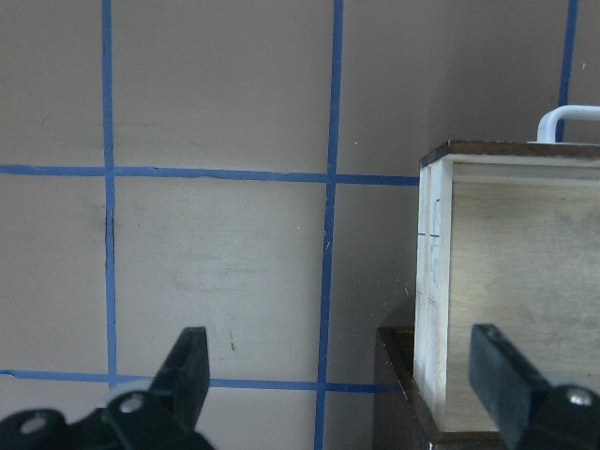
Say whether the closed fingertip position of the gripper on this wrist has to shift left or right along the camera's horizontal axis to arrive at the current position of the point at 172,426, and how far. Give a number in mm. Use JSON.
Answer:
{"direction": "left", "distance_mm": 38}

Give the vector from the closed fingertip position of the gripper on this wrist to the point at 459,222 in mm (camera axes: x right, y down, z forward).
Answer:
(113, -40, 199)

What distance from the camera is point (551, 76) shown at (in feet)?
1.49

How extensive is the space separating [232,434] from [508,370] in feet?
1.50

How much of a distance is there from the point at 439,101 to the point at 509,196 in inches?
5.83

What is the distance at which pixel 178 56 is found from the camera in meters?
0.45

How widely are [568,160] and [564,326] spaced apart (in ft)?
0.48

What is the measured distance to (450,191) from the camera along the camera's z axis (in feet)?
1.02

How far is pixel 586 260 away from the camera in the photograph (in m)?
0.36

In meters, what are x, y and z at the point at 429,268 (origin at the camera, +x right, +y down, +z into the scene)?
(0.093, 0.034, 0.332)

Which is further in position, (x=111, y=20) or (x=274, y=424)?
(x=274, y=424)

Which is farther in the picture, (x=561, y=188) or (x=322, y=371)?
(x=322, y=371)

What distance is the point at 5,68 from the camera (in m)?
0.45

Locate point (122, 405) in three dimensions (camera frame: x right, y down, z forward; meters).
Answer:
(-0.041, 0.040, 0.096)

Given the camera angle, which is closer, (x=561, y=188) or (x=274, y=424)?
(x=561, y=188)

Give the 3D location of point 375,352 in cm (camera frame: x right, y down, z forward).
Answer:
(7.5, 14.3, 48.6)

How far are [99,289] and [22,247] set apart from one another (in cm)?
9.5

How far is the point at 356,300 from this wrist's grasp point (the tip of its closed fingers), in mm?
327

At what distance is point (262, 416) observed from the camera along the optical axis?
497 millimetres

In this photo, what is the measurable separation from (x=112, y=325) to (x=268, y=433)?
213 mm

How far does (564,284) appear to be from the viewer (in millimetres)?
361

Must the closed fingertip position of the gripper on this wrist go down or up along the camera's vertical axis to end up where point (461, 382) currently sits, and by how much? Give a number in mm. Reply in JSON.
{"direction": "down", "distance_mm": 94}

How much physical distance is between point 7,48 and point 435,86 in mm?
446

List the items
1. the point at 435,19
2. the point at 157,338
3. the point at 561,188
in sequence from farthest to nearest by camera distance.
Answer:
the point at 157,338 > the point at 435,19 > the point at 561,188

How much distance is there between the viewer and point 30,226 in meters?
0.47

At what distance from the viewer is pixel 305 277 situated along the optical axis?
47.8 centimetres

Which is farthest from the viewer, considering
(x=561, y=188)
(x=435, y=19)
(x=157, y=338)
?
(x=157, y=338)
